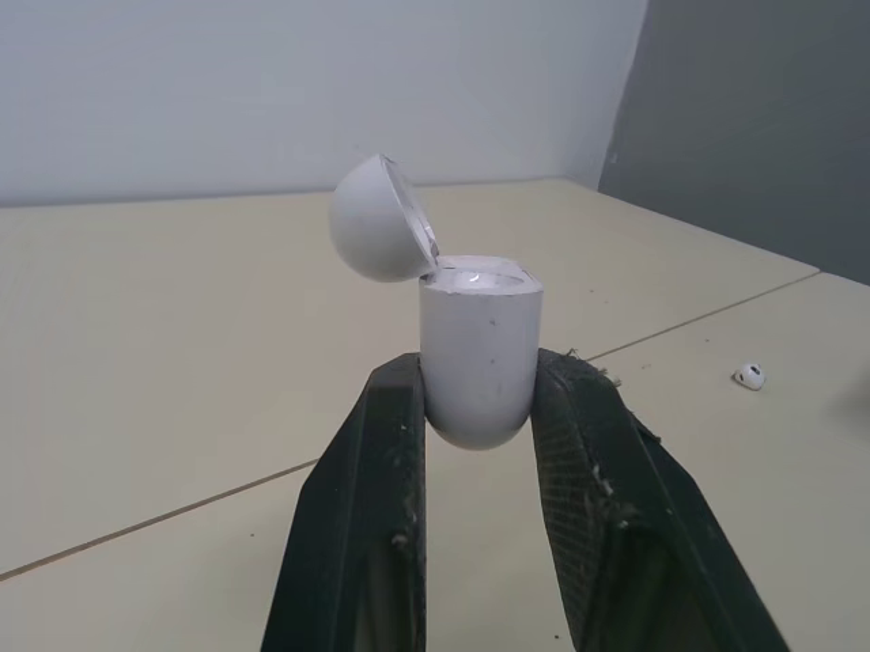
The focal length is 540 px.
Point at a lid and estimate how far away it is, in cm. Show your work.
Location: (382, 234)
Opposite edges: (351, 172), (404, 279)
Size in pixels = √((404 - 351)² + (279 - 172)²) = 119 px
Real size ≈ 1.9 cm
Distance = focal length · real size / size in pixels = 540 · 1.9 / 119 = 8.6 cm
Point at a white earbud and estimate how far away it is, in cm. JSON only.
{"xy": [751, 376], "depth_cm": 32.6}
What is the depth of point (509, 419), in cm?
8.4
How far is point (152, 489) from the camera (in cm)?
20.6
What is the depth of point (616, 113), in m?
0.851
